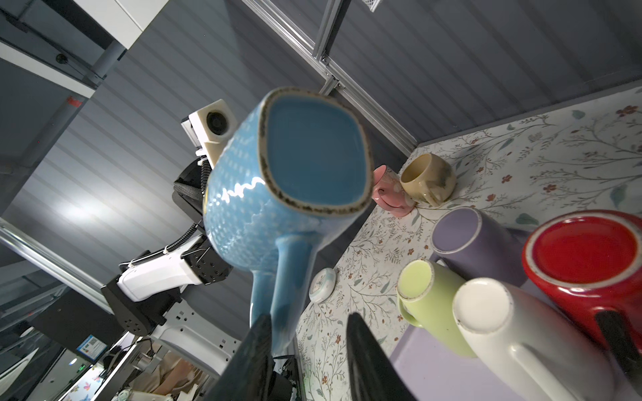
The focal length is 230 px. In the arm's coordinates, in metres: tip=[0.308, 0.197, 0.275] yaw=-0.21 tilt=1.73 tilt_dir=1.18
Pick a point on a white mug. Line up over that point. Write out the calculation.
White mug: pixel (527, 343)
Spot straight below the gripper: (306, 324)
Gap right in the image ≈ 0.057 m
Gap up in the image ≈ 0.065 m, after correcting for the viewing angle (in raw pixels, the point is below the landing spot)
Image right, in the arm's axes = (cos(yaw), sin(yaw)) = (cos(-0.21), sin(-0.21)) = (0.978, -0.208)
Image up, in the arm's axes = (-sin(yaw), cos(yaw)) = (0.208, 0.978)
Move = gap right × image right + gap up × image up = 0.057 × (0.978, -0.208) + 0.065 × (0.208, 0.978) = (0.069, 0.052) m
Goal = tip + move = (0.308, 0.197) + (0.069, 0.052) = (0.377, 0.249) m
Distance to move = √(0.069² + 0.052²) = 0.086 m
Already lined up (within 0.02 m)? 0.086 ≥ 0.02, so no
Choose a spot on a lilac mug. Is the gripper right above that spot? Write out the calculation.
Lilac mug: pixel (475, 245)
Spot straight below the gripper: (306, 324)
Gap right in the image ≈ 0.100 m
Gap up in the image ≈ 0.170 m
Image right, in the arm's axes = (cos(yaw), sin(yaw)) = (cos(-0.21), sin(-0.21)) = (0.978, -0.208)
Image up, in the arm's axes = (-sin(yaw), cos(yaw)) = (0.208, 0.978)
Move = gap right × image right + gap up × image up = 0.100 × (0.978, -0.208) + 0.170 × (0.208, 0.978) = (0.133, 0.145) m
Goal = tip + move = (0.308, 0.197) + (0.133, 0.145) = (0.441, 0.342) m
Distance to move = √(0.133² + 0.145²) = 0.197 m
Lined up (within 0.02 m)? 0.197 ≥ 0.02, so no
